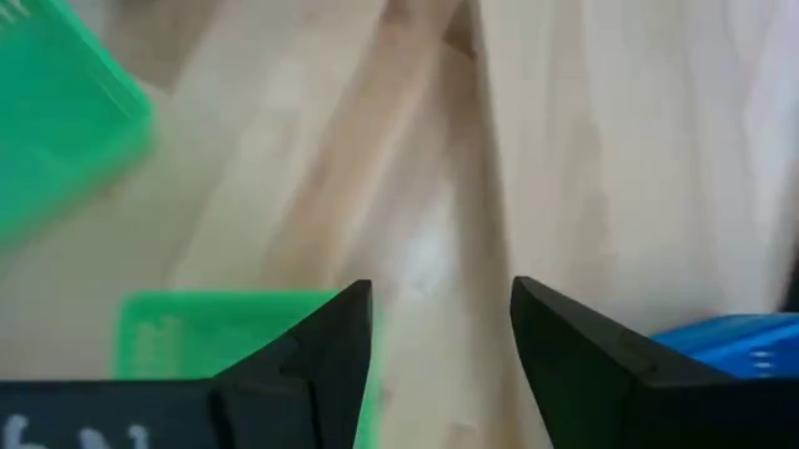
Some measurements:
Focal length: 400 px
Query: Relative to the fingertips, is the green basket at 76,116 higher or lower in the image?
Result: Higher.
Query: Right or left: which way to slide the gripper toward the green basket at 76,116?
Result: Left.
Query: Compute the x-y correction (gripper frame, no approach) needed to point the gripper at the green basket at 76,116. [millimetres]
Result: Left by 192 millimetres, up by 35 millimetres.
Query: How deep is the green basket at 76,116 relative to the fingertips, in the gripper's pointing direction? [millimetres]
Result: 132 millimetres.
